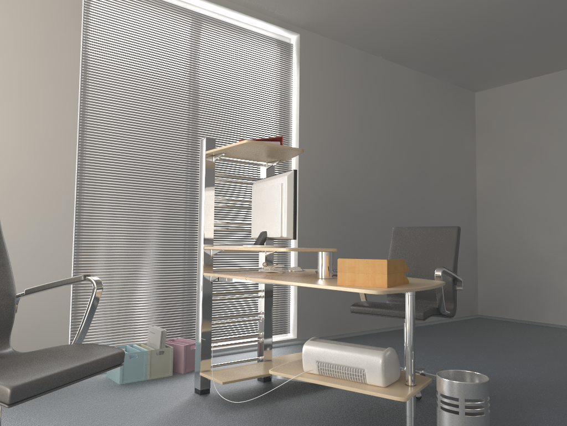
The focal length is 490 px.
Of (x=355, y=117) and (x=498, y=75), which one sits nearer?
(x=355, y=117)

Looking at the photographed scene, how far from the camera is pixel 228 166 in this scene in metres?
4.24

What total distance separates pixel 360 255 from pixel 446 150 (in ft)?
6.69

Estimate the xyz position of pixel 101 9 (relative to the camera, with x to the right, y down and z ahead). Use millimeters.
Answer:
(-1342, -1497, 3611)

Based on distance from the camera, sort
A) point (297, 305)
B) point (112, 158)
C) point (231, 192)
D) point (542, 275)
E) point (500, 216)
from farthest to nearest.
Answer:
point (500, 216), point (542, 275), point (297, 305), point (231, 192), point (112, 158)

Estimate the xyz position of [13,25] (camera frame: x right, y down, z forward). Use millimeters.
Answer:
(-1750, -1212, 3184)

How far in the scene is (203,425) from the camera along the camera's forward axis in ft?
8.08

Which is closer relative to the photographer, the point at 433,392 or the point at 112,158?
the point at 433,392

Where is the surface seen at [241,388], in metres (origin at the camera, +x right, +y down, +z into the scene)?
(-0.26, 1.11, 3.10)

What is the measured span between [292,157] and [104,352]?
1804 mm

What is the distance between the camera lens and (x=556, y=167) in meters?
5.76

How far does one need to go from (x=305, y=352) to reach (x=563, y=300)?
450 centimetres

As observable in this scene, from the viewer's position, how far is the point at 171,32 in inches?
156

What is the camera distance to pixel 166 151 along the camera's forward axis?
388cm

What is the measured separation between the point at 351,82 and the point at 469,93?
2.28 metres

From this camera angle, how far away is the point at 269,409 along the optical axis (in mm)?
2715

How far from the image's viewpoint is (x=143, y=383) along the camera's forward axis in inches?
125

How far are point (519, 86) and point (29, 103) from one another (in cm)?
556

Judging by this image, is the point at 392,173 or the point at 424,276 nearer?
the point at 424,276

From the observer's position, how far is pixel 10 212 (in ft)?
10.3

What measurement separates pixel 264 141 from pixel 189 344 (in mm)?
1636

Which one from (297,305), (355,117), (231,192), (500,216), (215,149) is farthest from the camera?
(500,216)

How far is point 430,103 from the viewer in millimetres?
5991
